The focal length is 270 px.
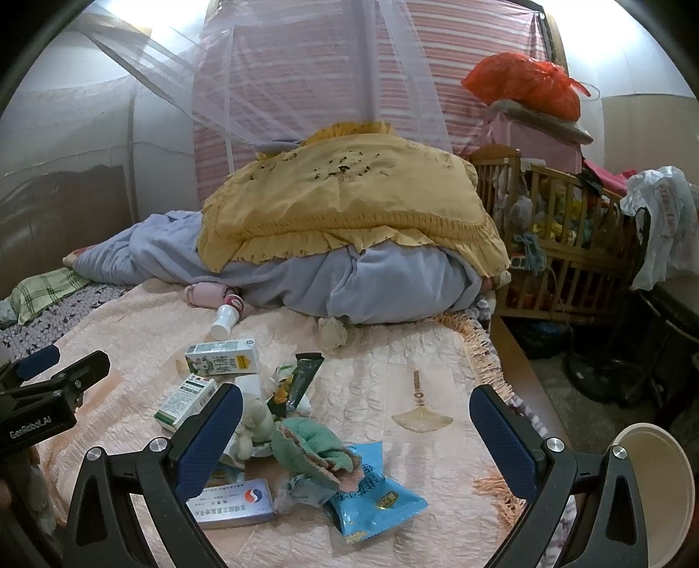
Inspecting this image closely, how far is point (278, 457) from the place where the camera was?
225mm

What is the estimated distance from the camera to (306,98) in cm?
48.7

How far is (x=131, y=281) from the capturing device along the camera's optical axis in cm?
72.2

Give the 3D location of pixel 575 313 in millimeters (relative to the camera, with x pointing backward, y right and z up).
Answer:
(-921, 1023, -17)

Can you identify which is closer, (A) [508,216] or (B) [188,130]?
(A) [508,216]

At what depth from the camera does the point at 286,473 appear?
248 mm

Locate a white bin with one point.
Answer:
[660, 494]

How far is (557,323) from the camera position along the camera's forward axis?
0.965m

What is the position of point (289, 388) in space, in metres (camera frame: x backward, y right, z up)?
(-0.301, -0.073, -0.092)

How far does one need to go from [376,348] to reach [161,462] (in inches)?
15.27

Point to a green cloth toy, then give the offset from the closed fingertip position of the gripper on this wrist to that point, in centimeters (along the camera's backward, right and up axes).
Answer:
[315,441], offset (-9.5, -3.5, -8.5)

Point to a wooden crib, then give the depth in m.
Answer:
(555,245), 0.810 m

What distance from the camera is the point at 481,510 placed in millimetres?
180

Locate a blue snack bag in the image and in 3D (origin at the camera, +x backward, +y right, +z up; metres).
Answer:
[378,494], at (-0.198, 0.024, -0.164)

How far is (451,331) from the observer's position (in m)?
0.425

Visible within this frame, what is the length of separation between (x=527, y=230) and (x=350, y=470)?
99.8cm

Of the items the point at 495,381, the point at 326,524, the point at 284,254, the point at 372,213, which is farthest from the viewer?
the point at 284,254

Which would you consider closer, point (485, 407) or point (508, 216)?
point (485, 407)

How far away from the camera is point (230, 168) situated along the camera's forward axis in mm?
1259

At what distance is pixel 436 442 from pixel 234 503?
225 mm

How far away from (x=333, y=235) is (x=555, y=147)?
1.222 m
